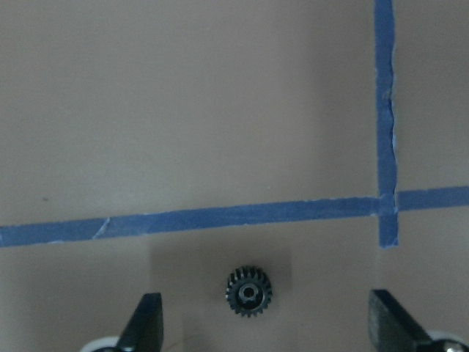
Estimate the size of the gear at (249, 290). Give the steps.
Real size: about 2.3 cm
Edge pixels: (245, 315), (253, 266)
Size in pixels = sqrt((253 - 245)^2 + (315 - 266)^2) = 50 px
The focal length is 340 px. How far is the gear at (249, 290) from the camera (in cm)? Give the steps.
Depth = focal length * real size / size in pixels = 340 * 2.3 / 50 = 15.6 cm
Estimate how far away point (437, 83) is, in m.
0.164
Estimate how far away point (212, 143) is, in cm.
16.2
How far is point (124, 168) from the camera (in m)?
0.161
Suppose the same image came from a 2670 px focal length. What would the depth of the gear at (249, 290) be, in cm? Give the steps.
Depth = focal length * real size / size in pixels = 2670 * 2.3 / 50 = 122.8 cm
